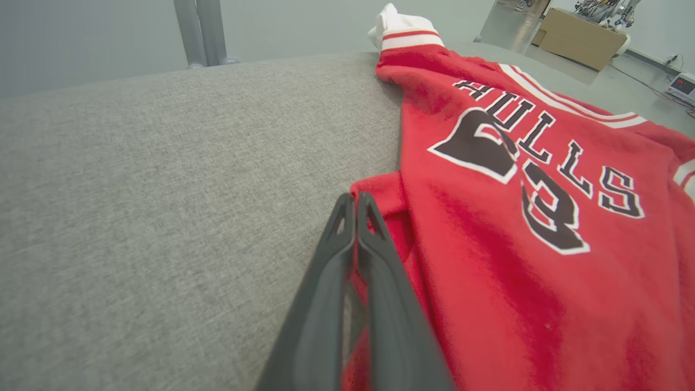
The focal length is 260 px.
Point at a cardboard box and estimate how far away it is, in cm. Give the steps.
Position in the image: (579, 35)
Edges: (541, 25), (615, 55)
Span in pixels = √((615 − 541)² + (55 − 25)²) = 80 px
Physical span ≈ 62.8 cm
Depth = focal length × physical span / span in pixels = 260 × 62.8 / 80 = 204.1 cm
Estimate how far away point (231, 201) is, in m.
0.116
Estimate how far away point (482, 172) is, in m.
0.130
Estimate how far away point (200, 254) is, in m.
0.097
